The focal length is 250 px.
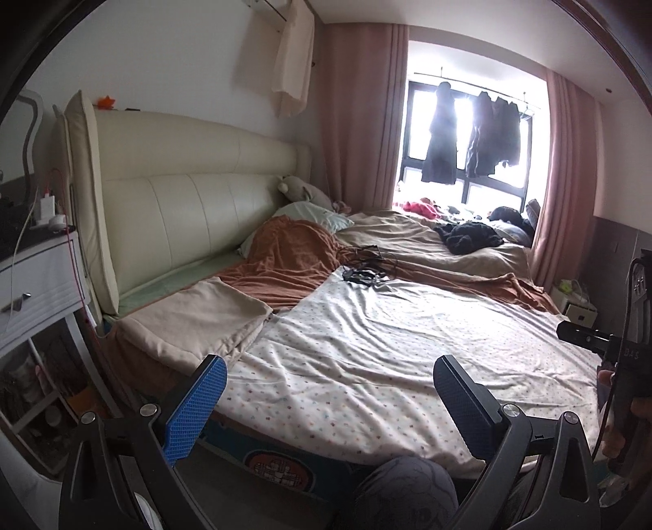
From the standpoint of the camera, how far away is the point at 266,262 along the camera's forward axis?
99.6 centimetres

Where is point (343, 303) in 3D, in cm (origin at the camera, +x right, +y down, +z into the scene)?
(5.0, 6.6, 80.4)

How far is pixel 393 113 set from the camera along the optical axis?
1.490 meters

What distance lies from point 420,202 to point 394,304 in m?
1.569

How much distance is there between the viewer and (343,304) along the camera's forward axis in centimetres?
79.6

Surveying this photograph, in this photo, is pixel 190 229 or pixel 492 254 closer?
pixel 190 229

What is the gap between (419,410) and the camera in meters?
0.399

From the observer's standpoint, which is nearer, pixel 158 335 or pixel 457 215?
pixel 158 335

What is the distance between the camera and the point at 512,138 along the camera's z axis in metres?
1.484

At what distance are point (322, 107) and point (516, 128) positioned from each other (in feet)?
5.716

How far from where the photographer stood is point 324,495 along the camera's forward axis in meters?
0.399

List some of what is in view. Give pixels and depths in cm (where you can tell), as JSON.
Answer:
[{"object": "rust-brown blanket", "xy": [294, 257], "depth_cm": 108.6}, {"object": "cream headboard", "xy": [196, 204], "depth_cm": 87.7}, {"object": "folded beige cloth", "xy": [204, 322], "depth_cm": 54.2}, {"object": "white nightstand", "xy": [37, 281]}]

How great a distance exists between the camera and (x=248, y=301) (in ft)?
2.113

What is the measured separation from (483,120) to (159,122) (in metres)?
2.431

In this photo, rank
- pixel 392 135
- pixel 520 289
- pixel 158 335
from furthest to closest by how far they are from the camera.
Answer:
1. pixel 392 135
2. pixel 520 289
3. pixel 158 335

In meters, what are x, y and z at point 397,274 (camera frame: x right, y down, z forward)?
(0.323, -0.039, 1.129)

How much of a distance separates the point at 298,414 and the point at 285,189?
134.4 centimetres

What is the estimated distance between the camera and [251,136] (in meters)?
1.187
